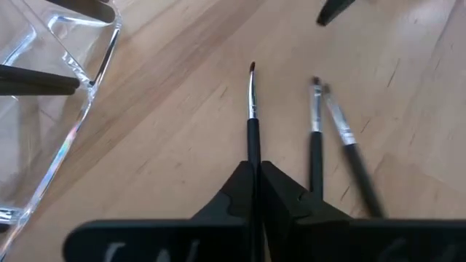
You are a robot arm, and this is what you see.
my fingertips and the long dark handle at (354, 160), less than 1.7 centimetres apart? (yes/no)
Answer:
no
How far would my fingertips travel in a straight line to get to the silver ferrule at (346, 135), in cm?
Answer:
approx 4.2 centimetres
